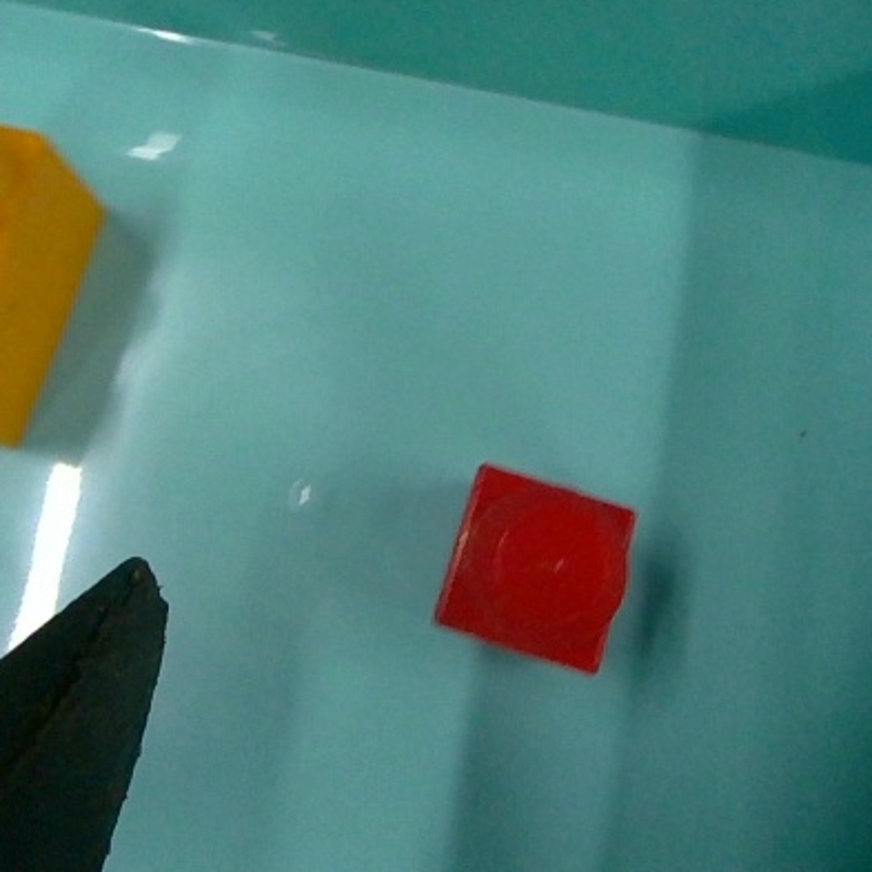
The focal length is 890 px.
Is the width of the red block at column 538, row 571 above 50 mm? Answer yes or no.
no
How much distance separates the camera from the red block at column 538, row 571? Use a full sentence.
From the lens, the red block at column 538, row 571 is about 14.1 cm away.
